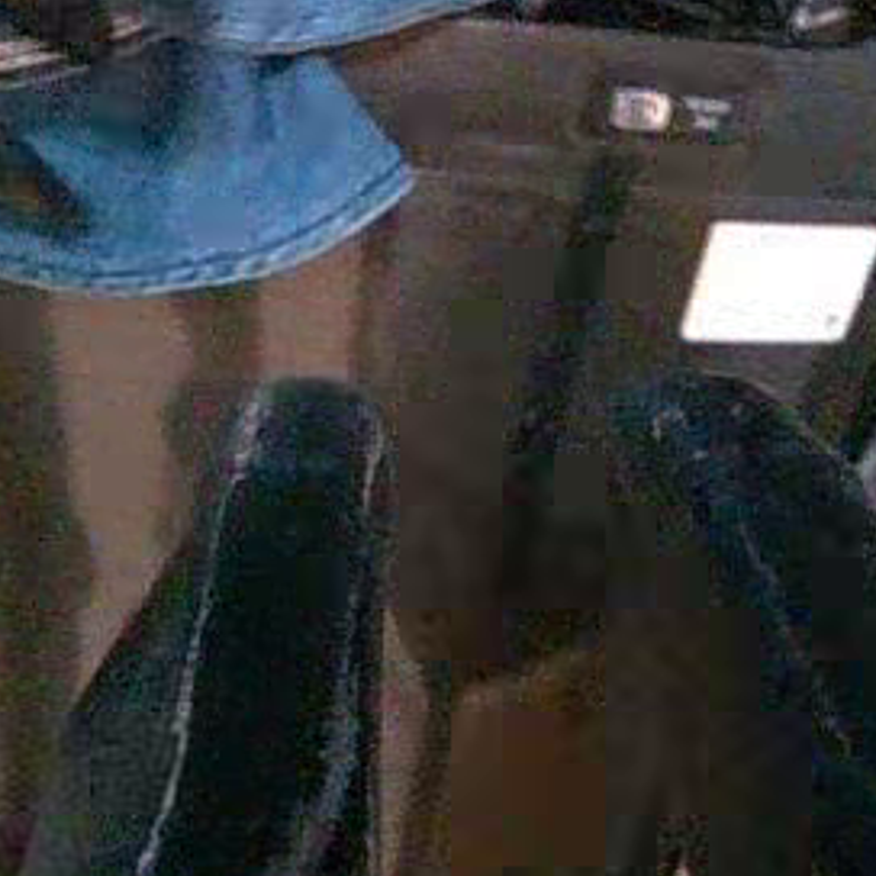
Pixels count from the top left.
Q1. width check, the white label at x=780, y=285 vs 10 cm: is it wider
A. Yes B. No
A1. B

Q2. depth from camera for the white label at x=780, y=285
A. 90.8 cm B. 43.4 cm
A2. B

